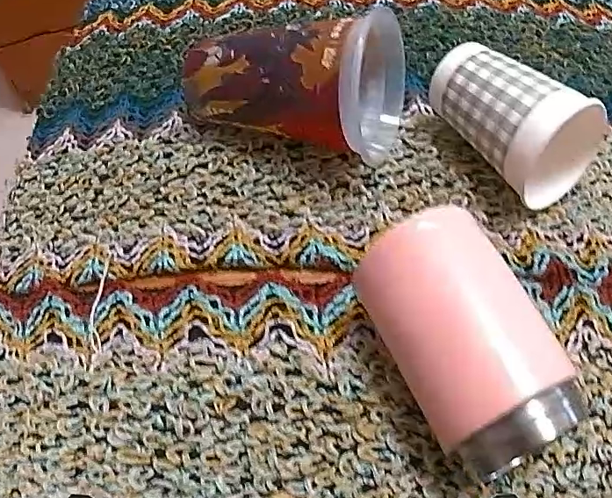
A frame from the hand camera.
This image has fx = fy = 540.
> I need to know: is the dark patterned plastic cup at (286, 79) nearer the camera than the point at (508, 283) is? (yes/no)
no
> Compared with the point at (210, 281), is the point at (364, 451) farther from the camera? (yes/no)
no
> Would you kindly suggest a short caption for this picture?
Drinkware on a colourful knitted covering
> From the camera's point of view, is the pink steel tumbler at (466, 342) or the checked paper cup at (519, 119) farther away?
Between the checked paper cup at (519, 119) and the pink steel tumbler at (466, 342), the object deeper in the scene is the checked paper cup.
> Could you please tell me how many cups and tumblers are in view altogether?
There are three cups and tumblers in view.
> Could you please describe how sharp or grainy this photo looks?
Slightly soft and grainy
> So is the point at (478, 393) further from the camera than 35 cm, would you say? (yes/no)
no
